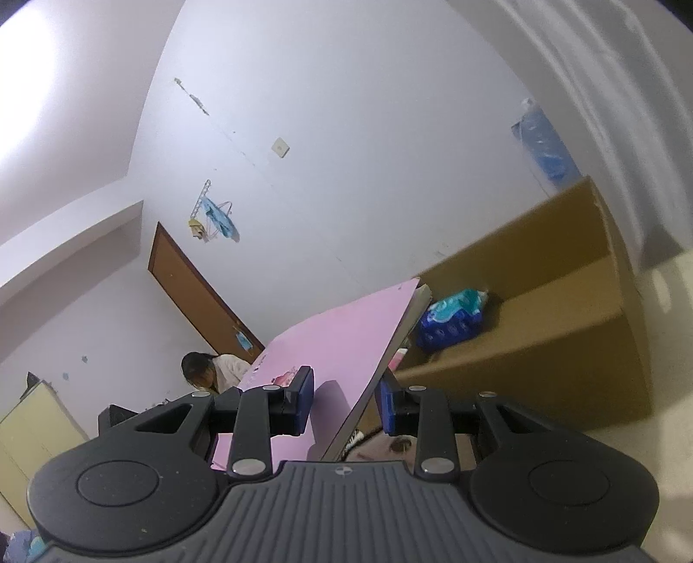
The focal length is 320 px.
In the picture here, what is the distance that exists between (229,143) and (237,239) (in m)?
0.618

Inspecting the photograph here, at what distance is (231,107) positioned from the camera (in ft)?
4.928

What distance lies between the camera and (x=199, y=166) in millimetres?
1826

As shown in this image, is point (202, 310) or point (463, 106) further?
point (202, 310)

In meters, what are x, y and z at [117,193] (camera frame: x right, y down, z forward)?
(-1.937, -0.845, 2.190)

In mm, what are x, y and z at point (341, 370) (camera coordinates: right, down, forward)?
(-1, 32, 131)

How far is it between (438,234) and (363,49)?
841 mm

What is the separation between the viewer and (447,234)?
1290 mm

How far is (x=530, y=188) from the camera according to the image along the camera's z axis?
1005mm

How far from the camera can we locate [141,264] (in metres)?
2.765

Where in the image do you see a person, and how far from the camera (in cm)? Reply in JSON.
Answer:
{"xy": [212, 368], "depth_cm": 180.0}

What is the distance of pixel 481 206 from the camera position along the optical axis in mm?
1147

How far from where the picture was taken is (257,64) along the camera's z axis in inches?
50.81

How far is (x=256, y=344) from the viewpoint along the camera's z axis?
251.2 cm

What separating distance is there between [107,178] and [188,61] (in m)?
1.297

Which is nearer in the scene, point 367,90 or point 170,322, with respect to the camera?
point 367,90

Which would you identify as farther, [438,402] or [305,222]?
[305,222]

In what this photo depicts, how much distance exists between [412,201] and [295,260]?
2.598ft
